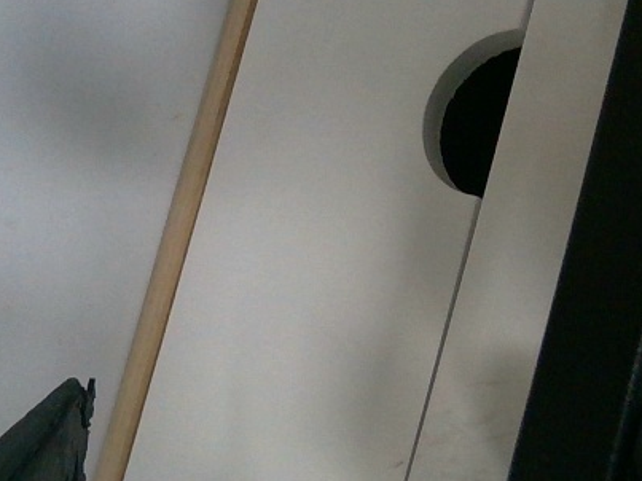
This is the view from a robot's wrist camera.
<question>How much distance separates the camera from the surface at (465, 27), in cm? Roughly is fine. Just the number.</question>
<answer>16</answer>
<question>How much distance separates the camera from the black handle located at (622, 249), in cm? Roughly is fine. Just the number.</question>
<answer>9</answer>
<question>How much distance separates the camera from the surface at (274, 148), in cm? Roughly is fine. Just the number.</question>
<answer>21</answer>
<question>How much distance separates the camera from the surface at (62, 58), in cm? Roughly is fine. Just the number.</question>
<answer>20</answer>
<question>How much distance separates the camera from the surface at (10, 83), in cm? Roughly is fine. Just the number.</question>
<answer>19</answer>
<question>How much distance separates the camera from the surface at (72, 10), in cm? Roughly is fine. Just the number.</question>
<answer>20</answer>
